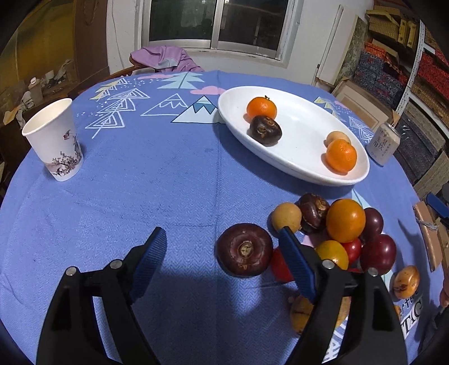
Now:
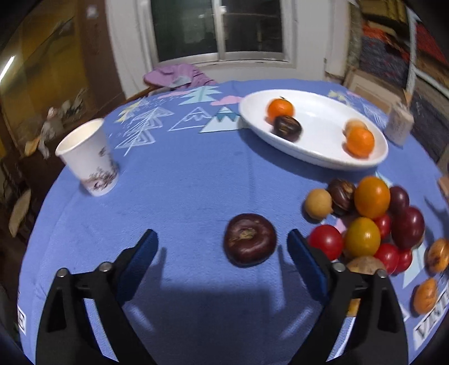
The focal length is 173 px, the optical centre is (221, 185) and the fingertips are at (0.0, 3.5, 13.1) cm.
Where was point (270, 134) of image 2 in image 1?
[245, 135]
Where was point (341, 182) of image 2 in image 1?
[314, 198]
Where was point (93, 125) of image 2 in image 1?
[62, 105]
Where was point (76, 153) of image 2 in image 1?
[40, 135]
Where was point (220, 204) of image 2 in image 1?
[182, 206]
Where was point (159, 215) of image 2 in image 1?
[117, 210]
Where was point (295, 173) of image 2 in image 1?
[266, 180]
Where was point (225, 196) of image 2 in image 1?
[187, 197]
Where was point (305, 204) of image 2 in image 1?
[272, 217]
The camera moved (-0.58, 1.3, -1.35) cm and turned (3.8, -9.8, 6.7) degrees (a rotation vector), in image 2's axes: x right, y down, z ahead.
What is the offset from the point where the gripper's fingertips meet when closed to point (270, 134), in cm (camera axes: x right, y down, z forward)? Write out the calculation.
Same point in image 1: (245, 135)
Lens distortion: small
Corrected for the turn = (245, 135) rotated by (-3.8, 9.8, -6.7) degrees = (270, 141)
Disparity in y = 141 - 134 = 7 px, too small to triangulate
Depth by eye ≈ 17.8 cm
Right of the camera ≈ 5.4 cm
Down from the camera ≈ -5.6 cm
From the fingertips = (right, down, depth) - fingertips = (5.4, -5.6, 17.8) - (0.0, 3.5, 13.1) = (5.4, -9.1, 4.7) cm
Is that point where the fingertips would close? no
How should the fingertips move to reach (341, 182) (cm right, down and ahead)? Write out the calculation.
Same point in image 1: (314, 198)
Lens distortion: too large to triangulate
Depth by eye ≈ 14.4 cm
Right of the camera ≈ 12.1 cm
Down from the camera ≈ -0.2 cm
From the fingertips = (right, down, depth) - fingertips = (12.1, -0.2, 14.4) - (0.0, 3.5, 13.1) = (12.1, -3.7, 1.3) cm
Is that point where the fingertips would close? no
